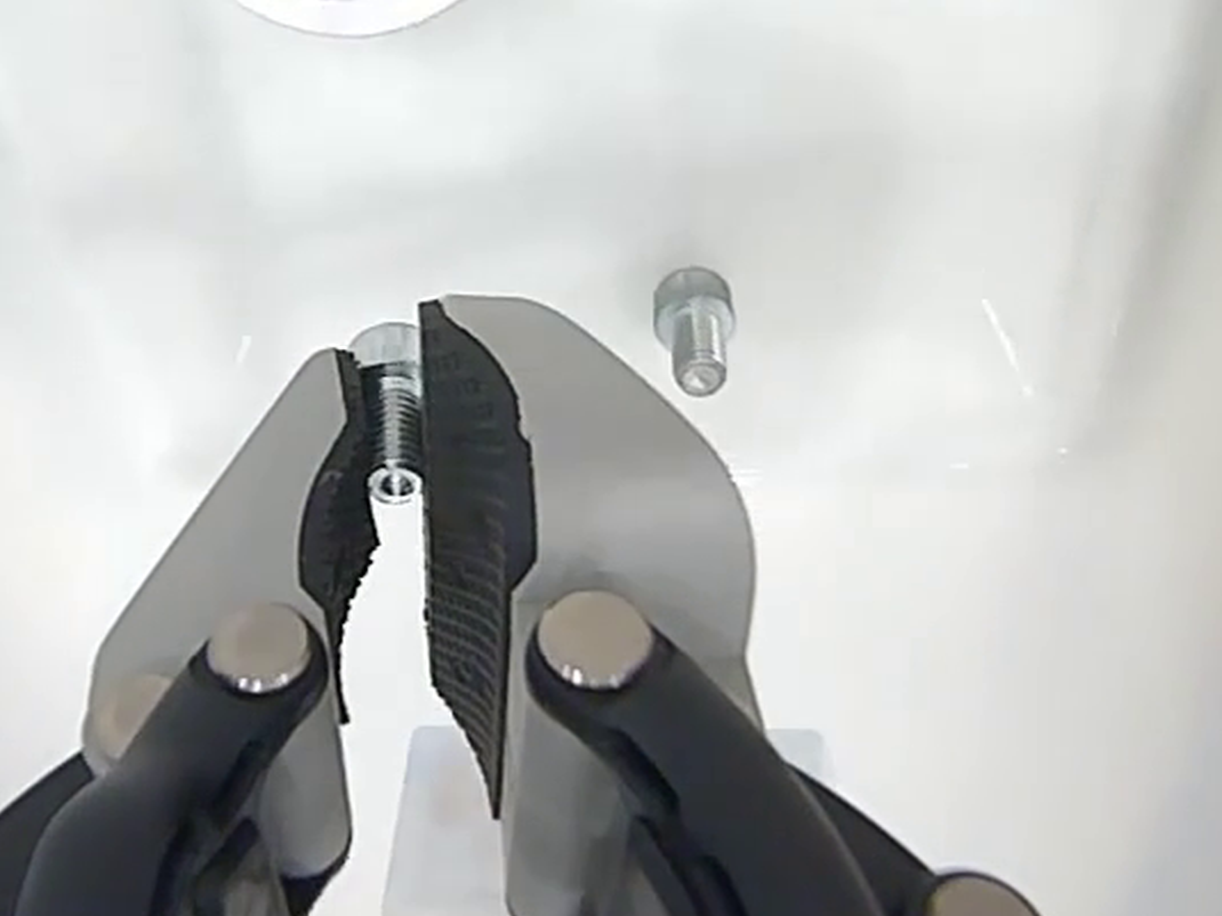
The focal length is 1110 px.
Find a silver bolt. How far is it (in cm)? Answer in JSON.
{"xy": [690, 304], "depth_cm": 17.1}
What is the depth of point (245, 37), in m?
0.16
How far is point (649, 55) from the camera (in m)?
0.15
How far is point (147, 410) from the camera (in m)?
0.20
